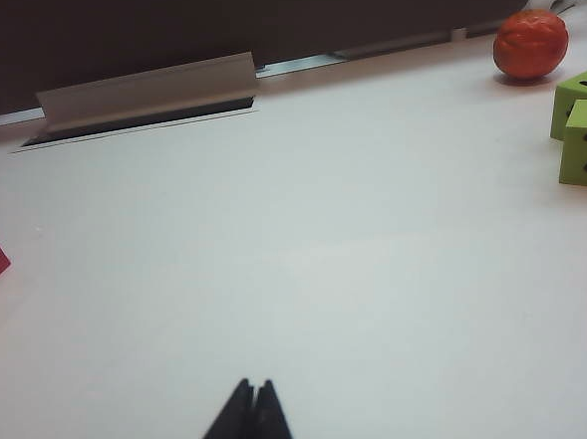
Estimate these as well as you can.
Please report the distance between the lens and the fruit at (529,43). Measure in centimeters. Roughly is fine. The depth is 49 centimeters.
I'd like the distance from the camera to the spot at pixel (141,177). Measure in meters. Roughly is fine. That's 0.52 meters.
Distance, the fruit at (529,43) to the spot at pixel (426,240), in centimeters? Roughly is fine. I get 30 centimeters.
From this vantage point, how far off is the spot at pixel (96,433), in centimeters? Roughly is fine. The depth is 25 centimeters.
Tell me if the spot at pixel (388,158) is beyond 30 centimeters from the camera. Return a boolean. True
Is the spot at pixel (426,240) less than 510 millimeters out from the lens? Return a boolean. True
